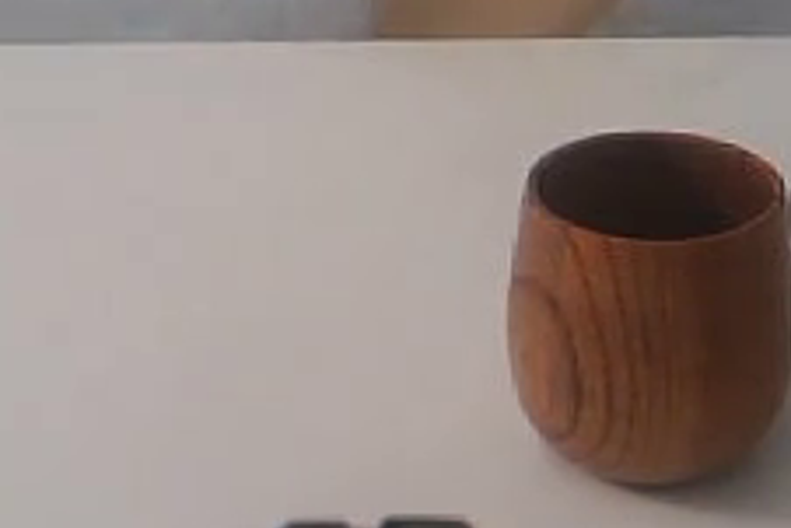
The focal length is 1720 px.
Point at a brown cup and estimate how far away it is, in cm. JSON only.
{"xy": [649, 305], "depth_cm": 40.6}
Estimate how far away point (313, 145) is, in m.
0.641
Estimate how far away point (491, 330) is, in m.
0.519
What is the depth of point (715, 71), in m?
0.688
